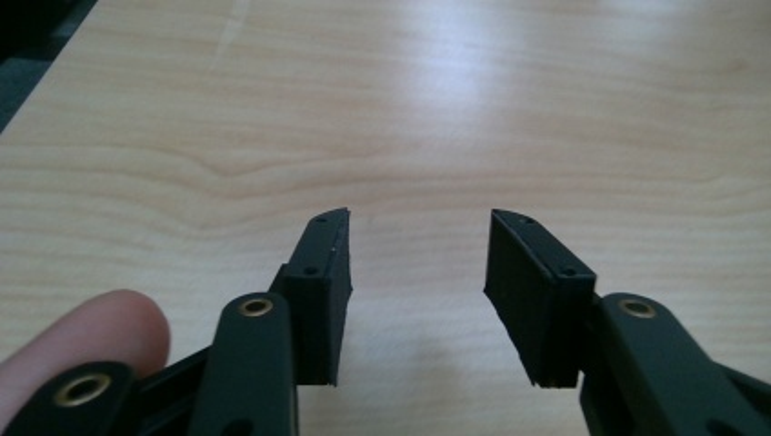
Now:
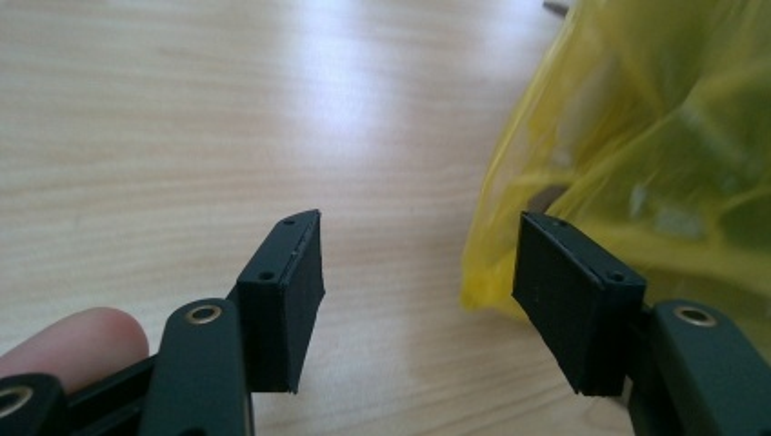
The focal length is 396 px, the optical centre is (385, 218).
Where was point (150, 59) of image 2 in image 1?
[391, 42]
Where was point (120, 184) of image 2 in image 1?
[397, 181]
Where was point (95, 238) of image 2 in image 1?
[388, 238]
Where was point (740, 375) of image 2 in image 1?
on the gripper
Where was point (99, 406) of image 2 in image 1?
on the gripper
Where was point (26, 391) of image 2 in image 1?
on the gripper
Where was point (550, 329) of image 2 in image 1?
on the gripper
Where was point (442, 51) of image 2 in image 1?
[684, 27]
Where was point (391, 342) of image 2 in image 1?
hidden
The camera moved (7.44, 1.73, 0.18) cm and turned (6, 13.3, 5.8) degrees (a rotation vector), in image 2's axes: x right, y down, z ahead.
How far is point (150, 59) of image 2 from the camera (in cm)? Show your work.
Match in image 1: (391, 42)
Lens distortion: small
Without the rotation = (391, 42) rotated by (-6, -13.3, -5.8) degrees = (284, 90)
Parallax in x = 284 - 150 = 134 px
Pixels from centre = 284 - 385 = -101 px
Depth = (focal length * move right - pixels from centre * move ahead) / parallax = (396 * 7.44 - (-101) * 0.18) / 134 = (2946.24 - (-18.18)) / 134 = 2964.42 / 134 = 22.1 cm
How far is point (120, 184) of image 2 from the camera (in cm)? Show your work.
Match in image 1: (397, 181)
Lens distortion: small
Without the rotation = (397, 181) rotated by (-6, -13.3, -5.8) degrees = (302, 226)
Parallax in x = 302 - 120 = 182 px
Pixels from centre = 302 - 385 = -83 px
Depth = (focal length * move right - pixels from centre * move ahead) / parallax = (396 * 7.44 - (-83) * 0.18) / 182 = (2946.24 - (-14.94)) / 182 = 2961.18 / 182 = 16.3 cm
